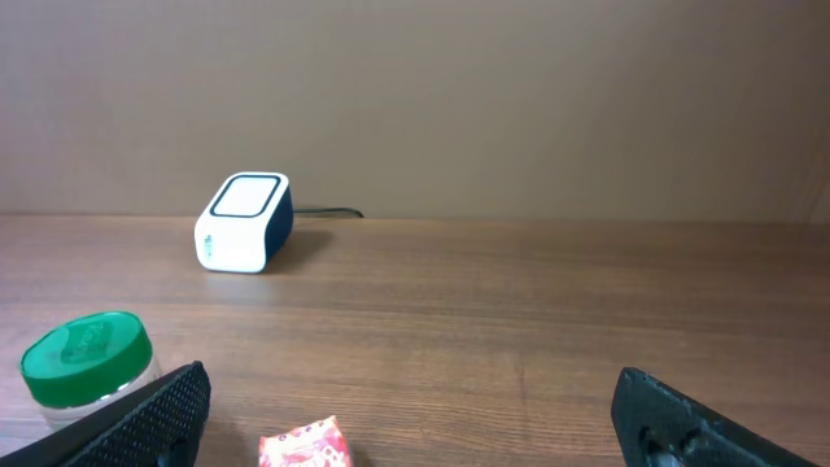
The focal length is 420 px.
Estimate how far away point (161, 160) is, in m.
0.629
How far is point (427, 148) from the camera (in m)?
0.586
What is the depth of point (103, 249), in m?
0.570
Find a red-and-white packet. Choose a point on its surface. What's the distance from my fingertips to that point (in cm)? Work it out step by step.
Where the fingertips would meet: pixel (410, 386), depth ≈ 9.5 cm
Red-and-white packet: pixel (309, 446), depth ≈ 25.5 cm
Ahead = object depth - fingertip depth = 25.5 - 9.5 = 16.0 cm
Right of the fingertips ≈ -6.2 cm
Down from the fingertips ≈ 9.6 cm
Total distance = √(ahead² + right² + down²) = √(16.0² + (-6.2)² + 9.6²) = 19.7 cm
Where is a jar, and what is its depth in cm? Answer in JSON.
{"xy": [87, 363], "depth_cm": 25.0}
